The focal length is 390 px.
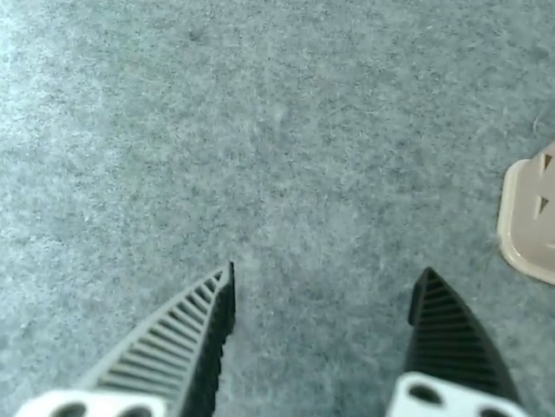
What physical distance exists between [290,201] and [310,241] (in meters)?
0.021

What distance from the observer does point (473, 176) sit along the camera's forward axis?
0.199m

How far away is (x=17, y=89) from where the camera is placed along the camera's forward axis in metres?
0.190

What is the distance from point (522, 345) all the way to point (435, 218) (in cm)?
6.4

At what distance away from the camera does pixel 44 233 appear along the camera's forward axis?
6.58 inches

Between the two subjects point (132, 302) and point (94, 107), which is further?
point (94, 107)

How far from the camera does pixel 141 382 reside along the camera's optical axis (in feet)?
0.259

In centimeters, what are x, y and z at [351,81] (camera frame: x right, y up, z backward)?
(4.4, 6.6, -21.3)

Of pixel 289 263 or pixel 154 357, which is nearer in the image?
pixel 154 357

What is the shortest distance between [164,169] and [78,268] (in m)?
0.056

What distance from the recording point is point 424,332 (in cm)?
9.8

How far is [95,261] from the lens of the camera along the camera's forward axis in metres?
0.165

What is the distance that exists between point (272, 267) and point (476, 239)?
9.7 cm

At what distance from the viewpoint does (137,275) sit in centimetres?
16.5

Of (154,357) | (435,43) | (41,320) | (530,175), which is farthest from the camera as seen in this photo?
(435,43)

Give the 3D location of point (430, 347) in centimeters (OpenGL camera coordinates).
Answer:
(3.7, -3.3, -9.2)

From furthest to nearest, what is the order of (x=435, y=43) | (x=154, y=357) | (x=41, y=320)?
(x=435, y=43) → (x=41, y=320) → (x=154, y=357)

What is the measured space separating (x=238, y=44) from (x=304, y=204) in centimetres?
9.7

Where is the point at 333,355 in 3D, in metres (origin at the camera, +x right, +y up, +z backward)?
(0.026, -0.062, -0.162)

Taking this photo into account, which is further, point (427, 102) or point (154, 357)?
point (427, 102)

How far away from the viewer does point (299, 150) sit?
19.4 cm

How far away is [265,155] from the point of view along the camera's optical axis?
0.626ft
